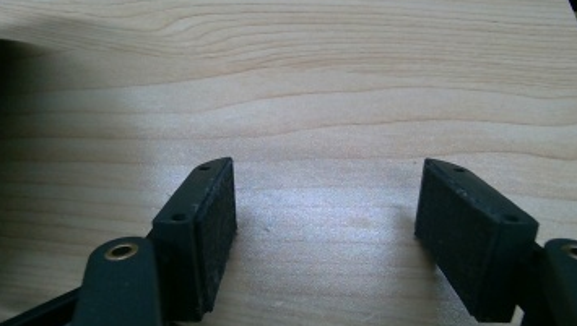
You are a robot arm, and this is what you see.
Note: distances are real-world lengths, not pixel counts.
line length the spot at <171, 67> to the spot at <13, 237>	0.083 m
camera range to the spot at <273, 81>	0.145 m
the spot at <186, 2> camera depth	0.169 m
depth at the spot at <195, 242>	0.069 m
direct distance the spot at <186, 2>–the spot at <273, 81>	0.064 m
the spot at <171, 67> depth (from camera)	0.150 m
camera-to-spot at <85, 226> distance	0.117 m
